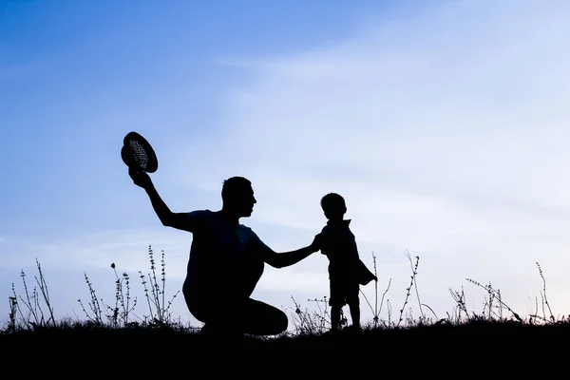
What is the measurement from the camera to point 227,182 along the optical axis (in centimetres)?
682

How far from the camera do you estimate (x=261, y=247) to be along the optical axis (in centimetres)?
721

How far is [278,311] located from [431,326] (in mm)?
2708

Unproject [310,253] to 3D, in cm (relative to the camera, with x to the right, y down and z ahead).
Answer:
(29, 74, 782)

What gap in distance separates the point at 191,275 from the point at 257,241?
955 mm

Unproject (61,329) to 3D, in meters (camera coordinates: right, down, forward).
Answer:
(-2.66, 1.65, 7.95)

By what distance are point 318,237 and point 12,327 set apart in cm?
387

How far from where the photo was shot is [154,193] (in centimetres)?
611

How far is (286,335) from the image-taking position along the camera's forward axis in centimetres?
820

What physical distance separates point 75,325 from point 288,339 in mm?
2689

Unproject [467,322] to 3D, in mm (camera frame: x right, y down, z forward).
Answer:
(2445, 1772, 8938)

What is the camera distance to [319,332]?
853 cm

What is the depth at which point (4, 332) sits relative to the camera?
311 inches

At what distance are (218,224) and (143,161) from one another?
0.94 metres

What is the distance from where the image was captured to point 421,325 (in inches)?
346

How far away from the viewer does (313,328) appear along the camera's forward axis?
876 cm

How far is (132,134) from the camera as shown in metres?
6.41
